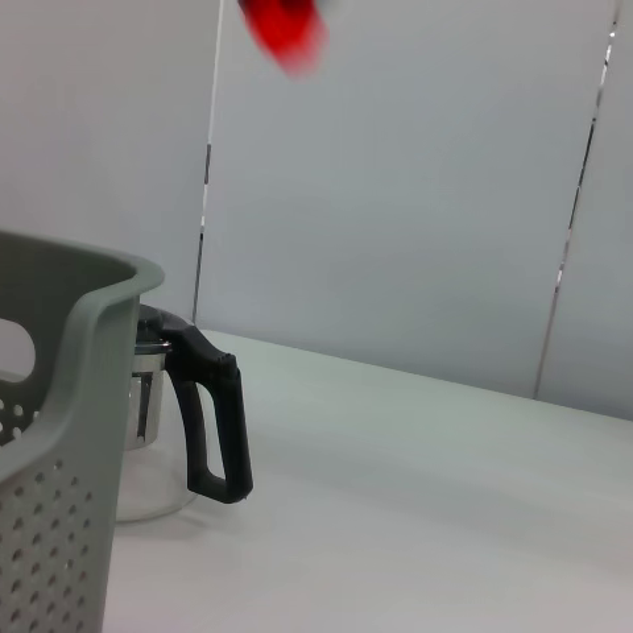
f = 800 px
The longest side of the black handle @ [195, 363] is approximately four inches.
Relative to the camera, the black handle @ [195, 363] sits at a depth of nineteen inches.
